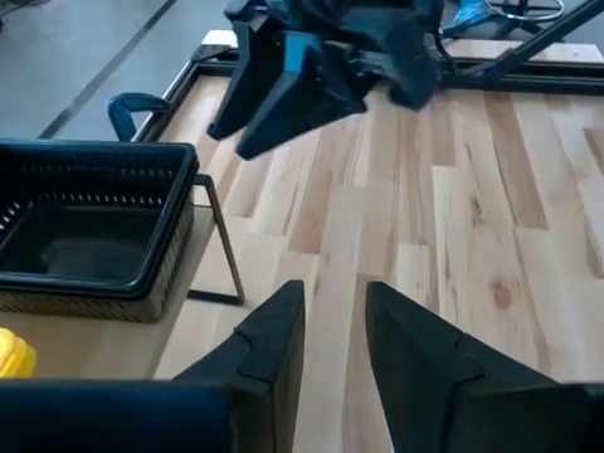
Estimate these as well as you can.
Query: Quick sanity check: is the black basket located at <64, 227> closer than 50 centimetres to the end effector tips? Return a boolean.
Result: true
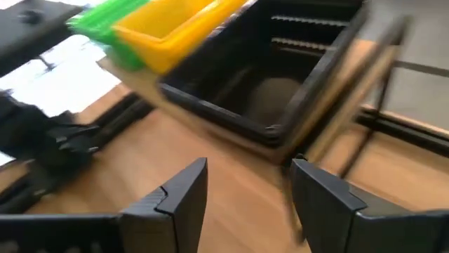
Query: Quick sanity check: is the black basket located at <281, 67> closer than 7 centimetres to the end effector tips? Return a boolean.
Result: false
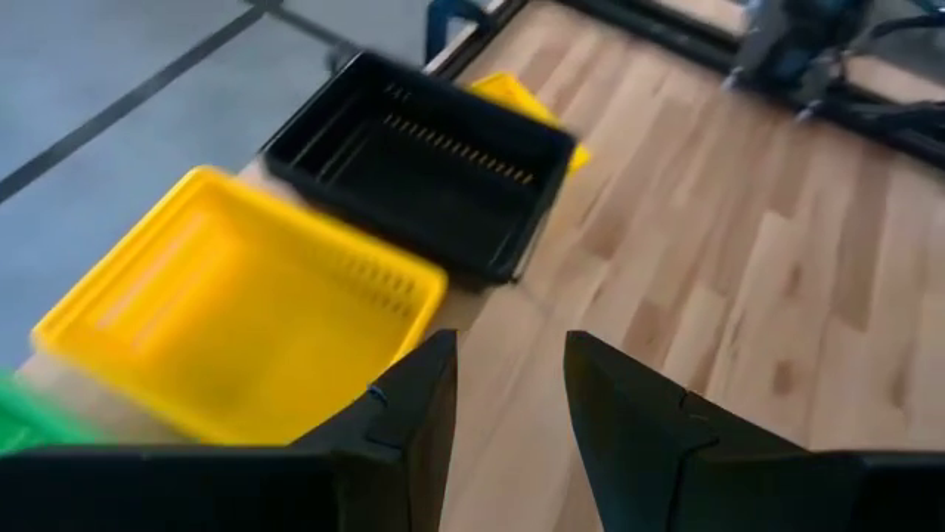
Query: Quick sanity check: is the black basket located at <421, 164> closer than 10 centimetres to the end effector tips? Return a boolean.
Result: false
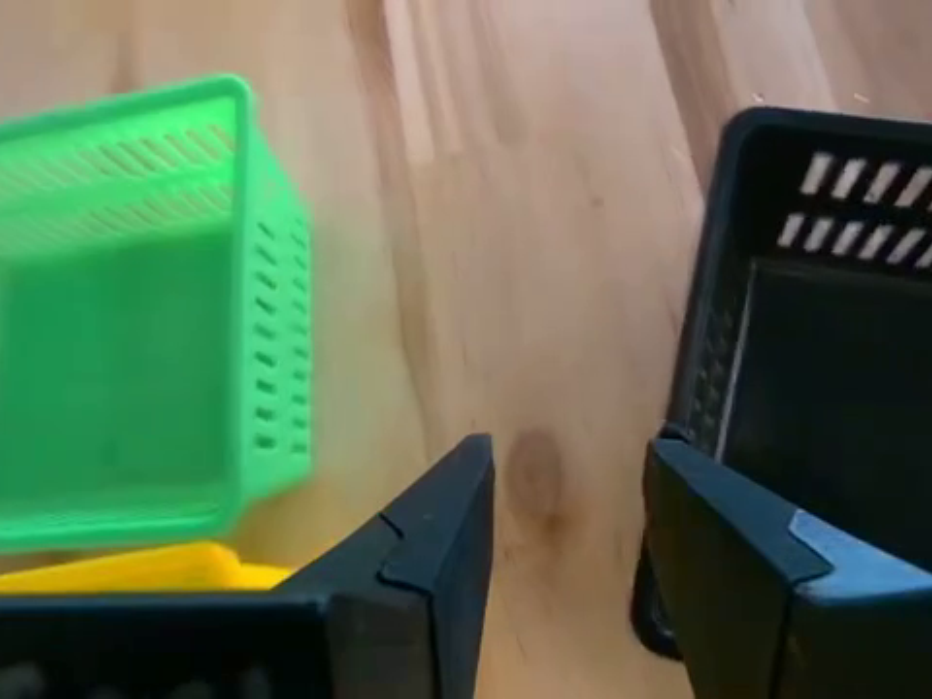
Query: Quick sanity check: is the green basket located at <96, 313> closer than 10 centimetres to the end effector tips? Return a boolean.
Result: false
